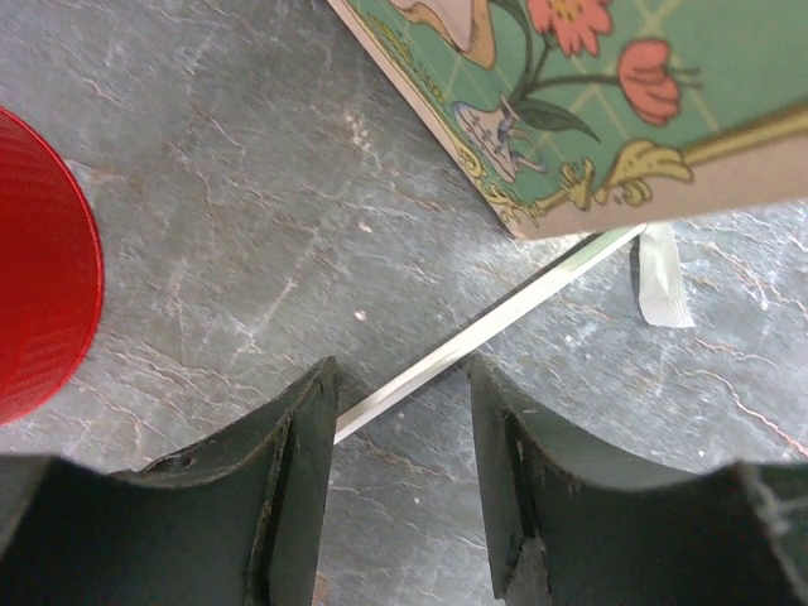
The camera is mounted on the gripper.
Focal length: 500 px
How far does the red cup at x=52, y=261 lie from the point of view of this shot?
That's 5.0 inches.
How far to the side of the end effector does the red cup at x=52, y=261 lie?
That's 3.6 inches left.
